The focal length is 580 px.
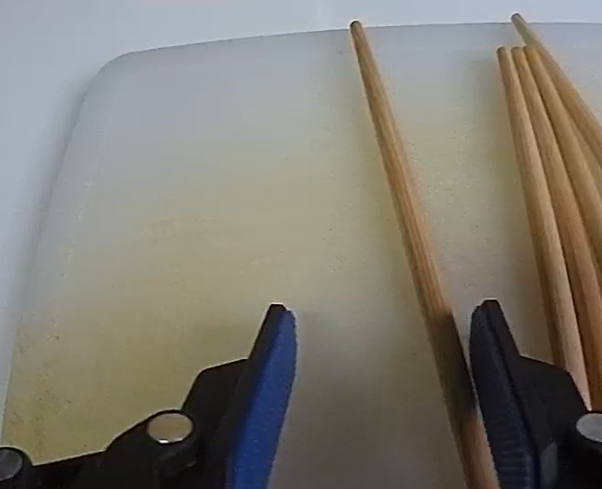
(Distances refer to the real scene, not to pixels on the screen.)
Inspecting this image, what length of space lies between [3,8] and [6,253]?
0.16 meters

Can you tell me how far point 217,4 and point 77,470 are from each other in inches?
7.72

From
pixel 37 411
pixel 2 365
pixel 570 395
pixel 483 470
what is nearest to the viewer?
pixel 570 395

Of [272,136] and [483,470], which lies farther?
[272,136]

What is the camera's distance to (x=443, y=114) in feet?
0.53

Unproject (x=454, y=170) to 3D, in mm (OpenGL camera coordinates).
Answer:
(42, 20, -151)

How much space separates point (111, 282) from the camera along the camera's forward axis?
0.491 feet

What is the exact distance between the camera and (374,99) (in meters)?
0.17

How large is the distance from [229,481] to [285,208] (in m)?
0.09

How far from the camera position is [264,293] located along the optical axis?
0.14m

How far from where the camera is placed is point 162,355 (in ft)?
0.45

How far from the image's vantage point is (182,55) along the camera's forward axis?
0.631 feet

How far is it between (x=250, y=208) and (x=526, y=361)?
0.09 m

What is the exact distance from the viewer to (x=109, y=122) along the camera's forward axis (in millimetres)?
181

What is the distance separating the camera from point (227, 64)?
186mm

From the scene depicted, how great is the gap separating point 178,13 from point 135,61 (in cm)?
4.4

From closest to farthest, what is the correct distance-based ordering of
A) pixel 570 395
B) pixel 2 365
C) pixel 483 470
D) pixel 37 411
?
pixel 570 395, pixel 483 470, pixel 37 411, pixel 2 365

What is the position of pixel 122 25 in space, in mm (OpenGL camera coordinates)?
(-79, 91, -226)

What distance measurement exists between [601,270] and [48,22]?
250mm

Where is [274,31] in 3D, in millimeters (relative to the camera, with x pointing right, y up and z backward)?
(-11, 81, -210)

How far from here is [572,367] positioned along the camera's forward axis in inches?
4.53

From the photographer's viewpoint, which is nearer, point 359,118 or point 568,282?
point 568,282

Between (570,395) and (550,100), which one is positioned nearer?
(570,395)
